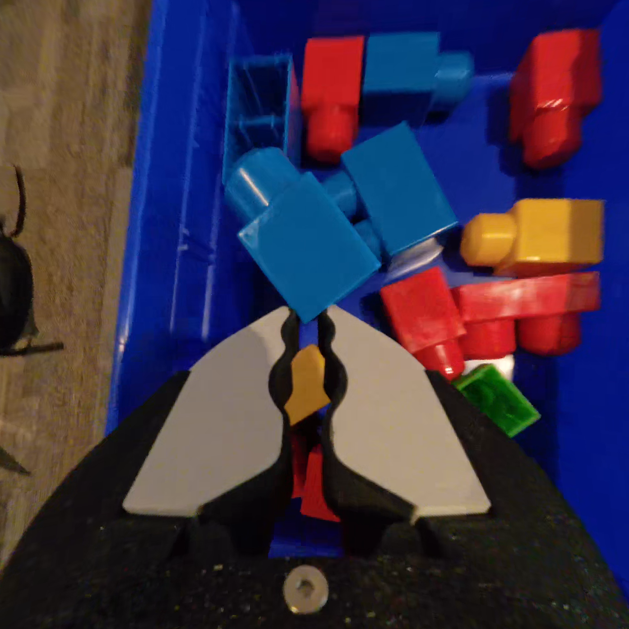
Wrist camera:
Question: Which one is more in the foreground, the blue bin at column 176, row 191 or pixel column 196, row 521?
Answer: That would be pixel column 196, row 521.

Question: Which one is more in the foreground, pixel column 63, row 77 or the blue one-stud block at column 307, row 247?
Answer: That would be the blue one-stud block at column 307, row 247.

Question: Which one is more in the foreground, pixel column 186, row 113 or pixel column 31, row 95?
Answer: That would be pixel column 186, row 113.

